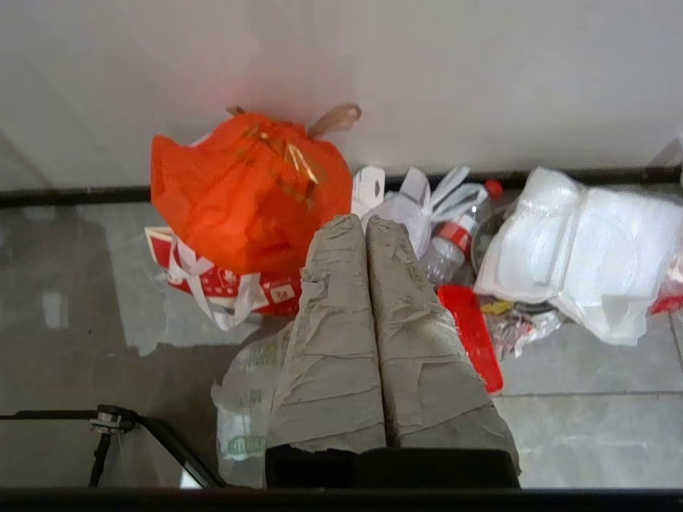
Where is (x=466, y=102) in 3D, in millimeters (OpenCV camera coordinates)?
(163, -202, 612)

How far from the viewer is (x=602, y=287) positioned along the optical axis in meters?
0.651

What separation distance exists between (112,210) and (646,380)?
3.091ft

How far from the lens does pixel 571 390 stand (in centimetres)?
72.5

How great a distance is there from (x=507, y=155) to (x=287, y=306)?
16.65 inches

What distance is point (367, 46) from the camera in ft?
1.676

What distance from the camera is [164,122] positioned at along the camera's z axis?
62.7 centimetres

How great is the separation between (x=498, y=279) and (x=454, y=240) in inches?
4.54

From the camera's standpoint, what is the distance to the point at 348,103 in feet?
1.982

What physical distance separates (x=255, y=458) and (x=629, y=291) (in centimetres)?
54.6

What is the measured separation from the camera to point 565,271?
64.9cm

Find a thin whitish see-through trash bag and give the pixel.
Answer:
[247,406]

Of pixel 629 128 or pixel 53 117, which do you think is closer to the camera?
pixel 53 117

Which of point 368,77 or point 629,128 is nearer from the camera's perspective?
point 368,77

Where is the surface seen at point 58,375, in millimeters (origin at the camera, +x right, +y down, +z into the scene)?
(-463, 196, 729)

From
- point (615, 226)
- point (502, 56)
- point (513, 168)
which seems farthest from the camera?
point (513, 168)

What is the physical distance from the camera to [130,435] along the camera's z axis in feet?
1.508

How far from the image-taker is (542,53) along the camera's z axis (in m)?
0.534
